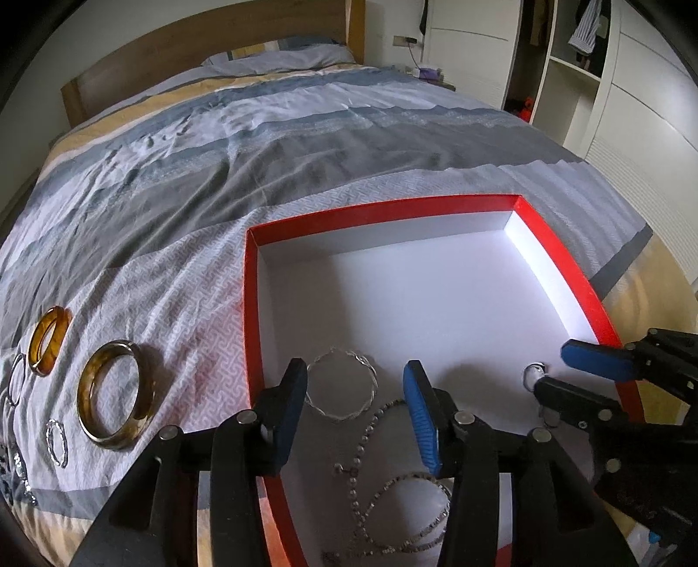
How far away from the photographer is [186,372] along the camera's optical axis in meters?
0.131

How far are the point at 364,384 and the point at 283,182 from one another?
0.200 meters

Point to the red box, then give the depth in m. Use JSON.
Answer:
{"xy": [384, 210], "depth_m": 0.165}

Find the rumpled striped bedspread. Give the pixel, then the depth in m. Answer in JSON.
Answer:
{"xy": [271, 144], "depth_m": 0.299}

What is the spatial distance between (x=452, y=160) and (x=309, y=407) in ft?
0.967

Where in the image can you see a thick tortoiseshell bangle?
[116, 395]

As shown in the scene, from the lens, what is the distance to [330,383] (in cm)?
13.5

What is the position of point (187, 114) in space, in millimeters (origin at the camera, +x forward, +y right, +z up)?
(501, -456, 499)

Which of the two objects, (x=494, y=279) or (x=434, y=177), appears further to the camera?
(x=434, y=177)

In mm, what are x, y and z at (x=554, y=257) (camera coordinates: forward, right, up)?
(156, 147, 28)

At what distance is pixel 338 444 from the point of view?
117 mm

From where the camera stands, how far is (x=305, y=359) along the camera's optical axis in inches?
5.54

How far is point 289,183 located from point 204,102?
2.360 ft

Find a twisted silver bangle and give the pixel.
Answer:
(343, 386)

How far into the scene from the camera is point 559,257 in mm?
151

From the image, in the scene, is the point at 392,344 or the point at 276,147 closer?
the point at 392,344

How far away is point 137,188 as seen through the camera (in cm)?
25.9

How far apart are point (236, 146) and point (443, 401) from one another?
15.24 inches

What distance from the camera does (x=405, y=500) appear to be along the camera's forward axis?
101 millimetres

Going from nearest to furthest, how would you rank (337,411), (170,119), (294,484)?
(294,484)
(337,411)
(170,119)

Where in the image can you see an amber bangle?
(49, 340)

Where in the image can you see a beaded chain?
(362, 441)

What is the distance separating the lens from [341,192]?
225 millimetres
